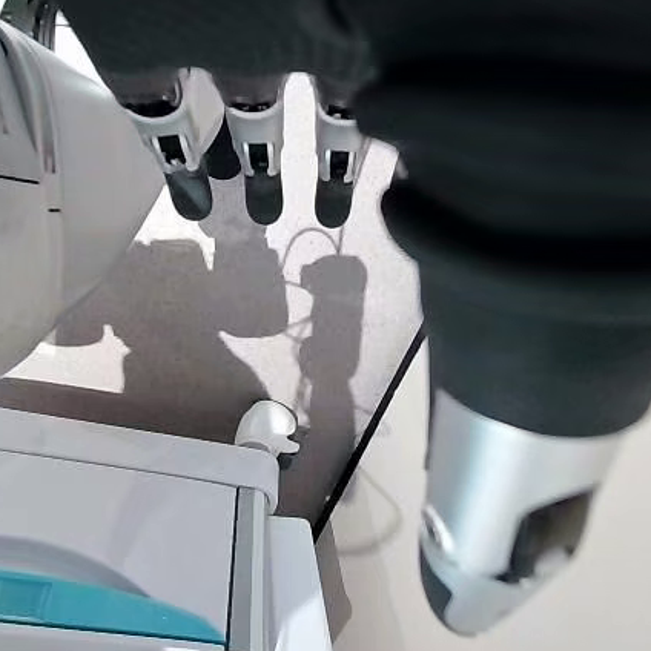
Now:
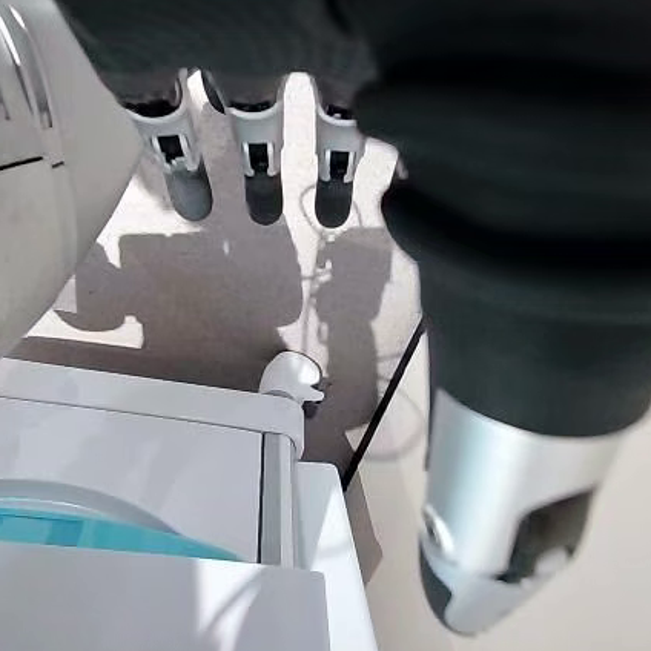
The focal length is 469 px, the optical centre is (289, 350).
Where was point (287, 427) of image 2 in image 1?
[262, 481]
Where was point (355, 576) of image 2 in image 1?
[325, 639]
